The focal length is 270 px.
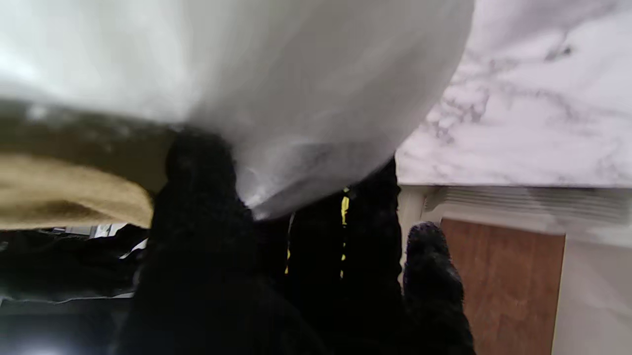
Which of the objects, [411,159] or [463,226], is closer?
[411,159]

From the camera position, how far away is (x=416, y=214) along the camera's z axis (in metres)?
0.51

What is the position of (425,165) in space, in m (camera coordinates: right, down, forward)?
(0.160, -0.032, 0.376)

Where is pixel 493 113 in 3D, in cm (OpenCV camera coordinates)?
(14.2, -5.8, 20.7)

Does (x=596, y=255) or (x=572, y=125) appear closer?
(x=572, y=125)

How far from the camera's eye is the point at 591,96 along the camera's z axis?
0.17 meters

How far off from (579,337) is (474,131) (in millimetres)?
305

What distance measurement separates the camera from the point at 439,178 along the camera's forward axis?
16.44 inches

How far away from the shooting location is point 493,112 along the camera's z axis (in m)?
0.21

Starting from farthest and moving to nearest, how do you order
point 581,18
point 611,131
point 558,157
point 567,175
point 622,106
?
1. point 567,175
2. point 558,157
3. point 611,131
4. point 622,106
5. point 581,18

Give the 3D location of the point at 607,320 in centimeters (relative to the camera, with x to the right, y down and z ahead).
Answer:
(35.1, 15.5, 30.9)

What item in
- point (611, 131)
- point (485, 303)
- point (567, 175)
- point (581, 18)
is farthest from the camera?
point (485, 303)

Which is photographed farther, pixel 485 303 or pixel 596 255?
pixel 485 303

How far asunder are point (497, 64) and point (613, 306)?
0.36 m

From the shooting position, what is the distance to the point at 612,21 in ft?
0.38

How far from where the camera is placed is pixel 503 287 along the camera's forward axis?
1.264 ft

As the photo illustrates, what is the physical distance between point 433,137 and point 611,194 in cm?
26.8

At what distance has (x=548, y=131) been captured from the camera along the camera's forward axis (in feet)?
0.71

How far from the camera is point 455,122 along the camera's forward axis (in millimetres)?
233

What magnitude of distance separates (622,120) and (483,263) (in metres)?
0.28

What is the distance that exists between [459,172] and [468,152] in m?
0.08

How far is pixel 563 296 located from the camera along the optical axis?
341 millimetres

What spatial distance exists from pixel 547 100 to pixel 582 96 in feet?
0.06
